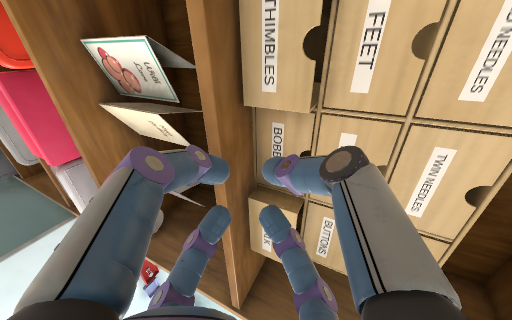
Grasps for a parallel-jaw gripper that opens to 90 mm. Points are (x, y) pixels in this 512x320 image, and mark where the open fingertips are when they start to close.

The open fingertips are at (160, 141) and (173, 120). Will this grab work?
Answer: Yes

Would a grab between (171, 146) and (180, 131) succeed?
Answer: Yes

